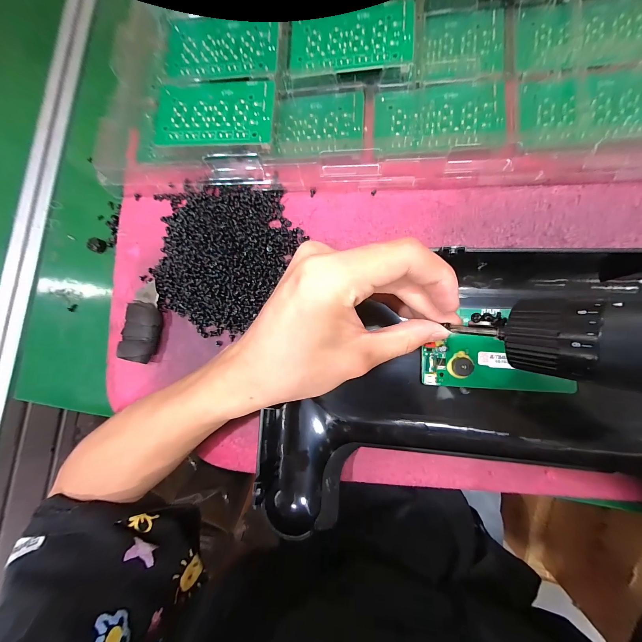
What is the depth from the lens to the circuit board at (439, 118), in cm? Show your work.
Edge pixels: (374, 123), (505, 113)
True span across the line of sight: about 11.3 cm
Apparent span = sqrt((505 - 374)^2 + (123 - 113)^2) = 131 px
Focal length: about 270 px
Distance = focal length * true span / apparent span = 270 * 11.3 / 131 = 23.3 cm
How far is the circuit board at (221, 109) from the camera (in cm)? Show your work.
Edge pixels: (154, 116), (273, 114)
True span across the line of sight: about 10.6 cm
Apparent span = sqrt((273 - 154)^2 + (116 - 114)^2) = 119 px
Distance = focal length * true span / apparent span = 270 * 10.6 / 119 = 24.1 cm
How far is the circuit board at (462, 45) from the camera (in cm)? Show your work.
Edge pixels: (422, 45), (504, 45)
True span across the line of sight: about 7.1 cm
Apparent span = 504 - 422 = 82 px
Distance = focal length * true span / apparent span = 270 * 7.1 / 82 = 23.4 cm
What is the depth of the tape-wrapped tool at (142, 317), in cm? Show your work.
Edge pixels: (153, 280), (133, 362)
True span across the line of sight: about 7.6 cm
Apparent span = sqrt((153 - 133)^2 + (362 - 280)^2) = 84 px
Distance = focal length * true span / apparent span = 270 * 7.6 / 84 = 24.4 cm
